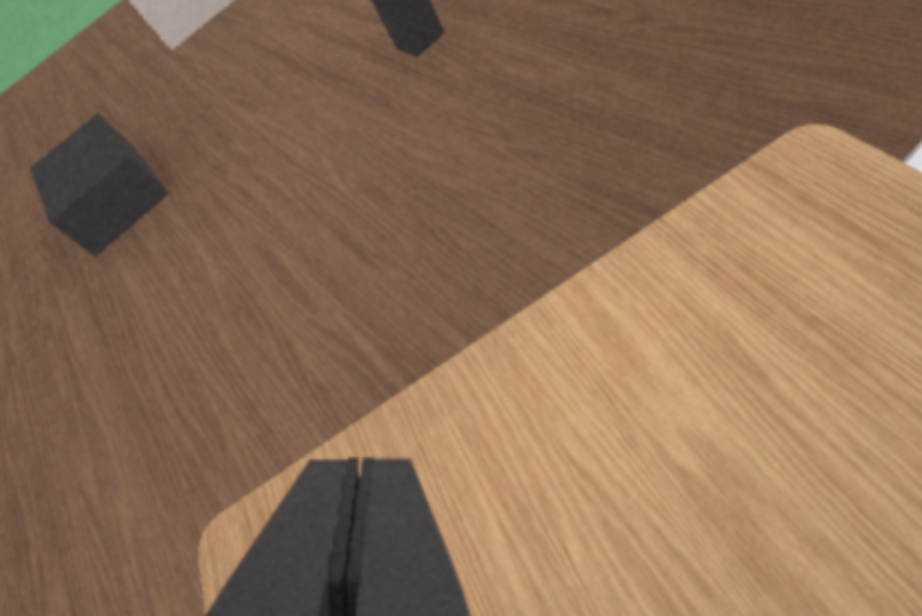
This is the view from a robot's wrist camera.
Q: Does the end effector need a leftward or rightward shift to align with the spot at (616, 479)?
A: For alignment with the spot at (616, 479), the direction of travel is right.
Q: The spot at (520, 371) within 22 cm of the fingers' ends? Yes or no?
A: Yes
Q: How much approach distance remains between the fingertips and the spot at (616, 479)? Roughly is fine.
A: Looking down the gripper's axis, the fingertips are behind the spot at (616, 479) by 9 cm.
